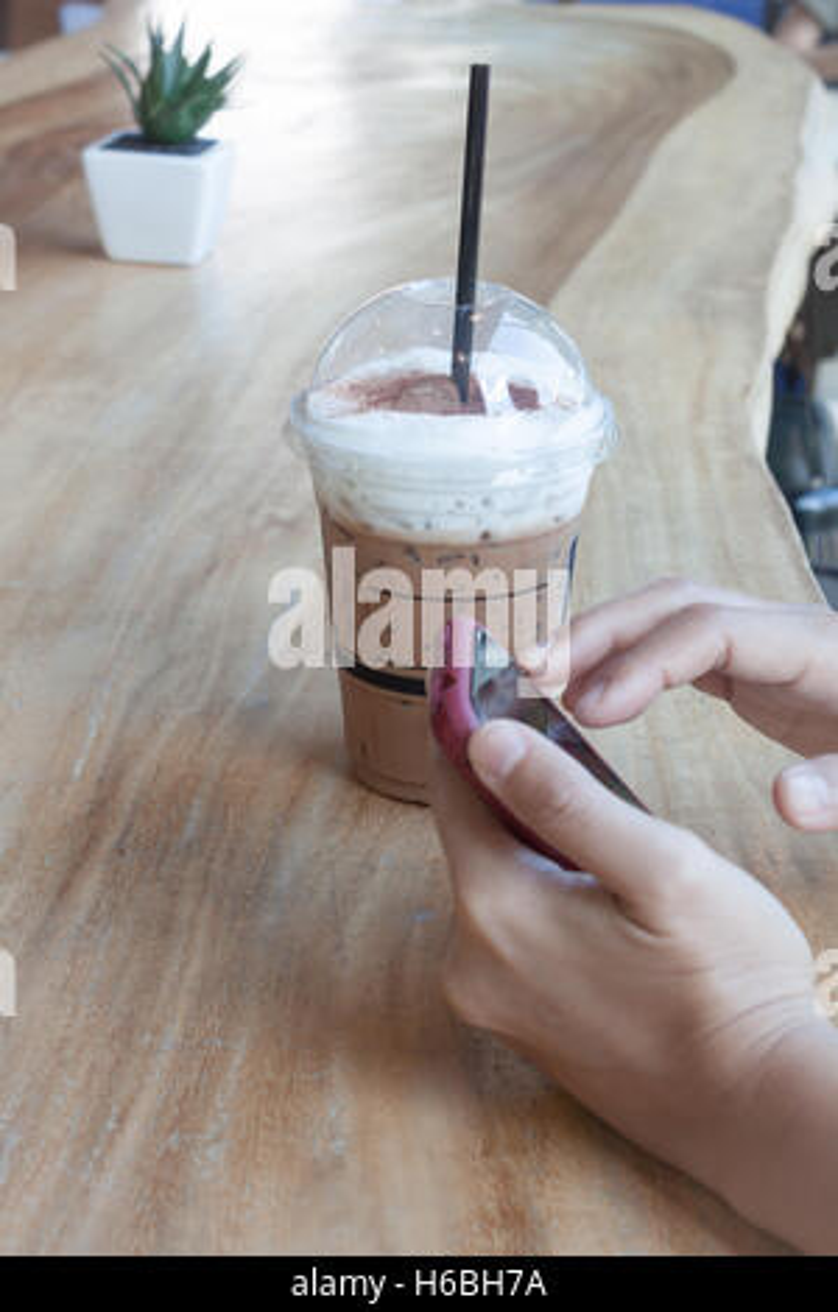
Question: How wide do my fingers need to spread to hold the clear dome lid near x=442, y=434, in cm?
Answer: Approximately 9.8 cm.

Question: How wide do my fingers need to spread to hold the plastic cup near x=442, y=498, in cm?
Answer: Approximately 8.3 cm.

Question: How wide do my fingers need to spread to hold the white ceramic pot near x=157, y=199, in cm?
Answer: Approximately 7.4 cm.

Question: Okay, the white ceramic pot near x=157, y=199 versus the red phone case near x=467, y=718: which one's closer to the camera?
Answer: The red phone case, I think.

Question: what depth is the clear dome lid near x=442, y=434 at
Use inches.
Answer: Close to 25.8 in.

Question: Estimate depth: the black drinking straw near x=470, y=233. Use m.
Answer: I'd say 0.681 m.

